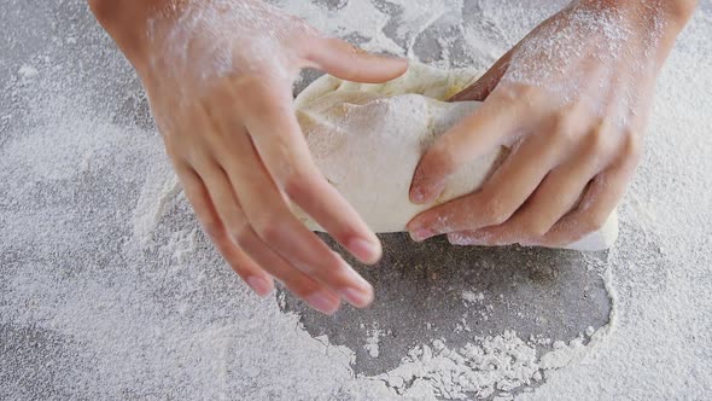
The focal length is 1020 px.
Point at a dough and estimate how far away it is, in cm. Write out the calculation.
Location: (395, 144)
Edge pixels: (296, 108), (617, 224)
Apparent span = √((617 − 296)² + (224 − 108)²) = 341 px
Actual span ≈ 15.5 cm
Depth = focal length × actual span / apparent span = 1020 × 15.5 / 341 = 46.4 cm
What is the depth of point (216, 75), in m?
0.44
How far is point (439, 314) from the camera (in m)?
0.50
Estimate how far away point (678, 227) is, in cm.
52.0
